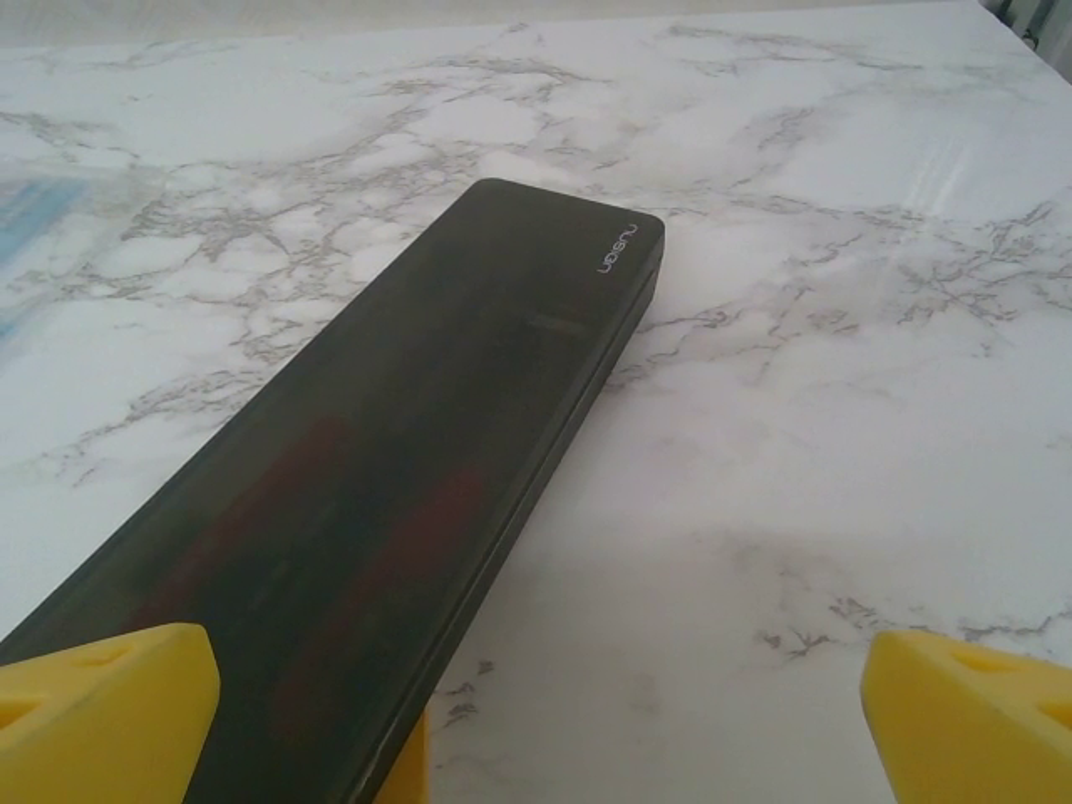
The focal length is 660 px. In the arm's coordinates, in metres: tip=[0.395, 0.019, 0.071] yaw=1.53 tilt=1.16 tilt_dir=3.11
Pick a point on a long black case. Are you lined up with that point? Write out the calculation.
Long black case: pixel (386, 503)
Spot straight below the gripper: (550, 757)
Offset right in the picture ≈ -0.034 m
Offset up in the picture ≈ 0.041 m
Picture right, in the arm's axes = (cos(yaw), sin(yaw)) = (cos(1.53), sin(1.53)) = (0.041, 0.999)
Picture up, in the arm's axes = (-sin(yaw), cos(yaw)) = (-0.999, 0.041)
Move = offset right × picture right + offset up × picture up = -0.034 × (0.041, 0.999) + 0.041 × (-0.999, 0.041) = (-0.042, -0.032) m
Goal = tip + move = (0.395, 0.019) + (-0.042, -0.032) = (0.353, -0.013) m
Length of the move = √((-0.042)² + (-0.032)²) = 0.053 m
Lined up (within 0.02 m)? 0.053 ≥ 0.02, so no
